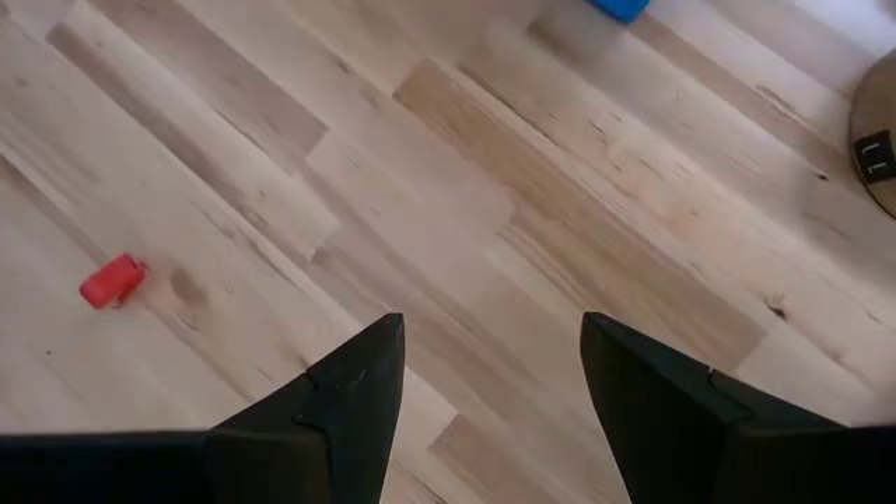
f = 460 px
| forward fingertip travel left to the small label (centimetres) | 17.3 |
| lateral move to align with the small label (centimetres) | right: 23.3 |
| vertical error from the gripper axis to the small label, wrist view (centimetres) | up: 2.0 |
